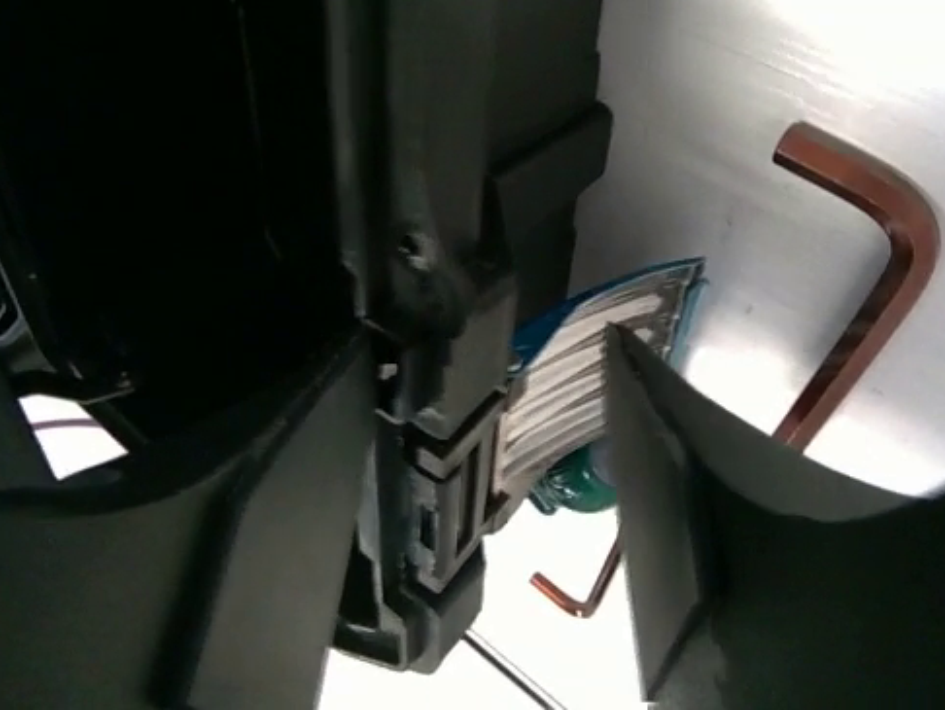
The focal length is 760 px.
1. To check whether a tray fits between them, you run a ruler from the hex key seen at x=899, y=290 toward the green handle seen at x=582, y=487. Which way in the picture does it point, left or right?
left
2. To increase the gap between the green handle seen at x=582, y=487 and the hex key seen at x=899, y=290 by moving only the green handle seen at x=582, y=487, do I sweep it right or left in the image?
left
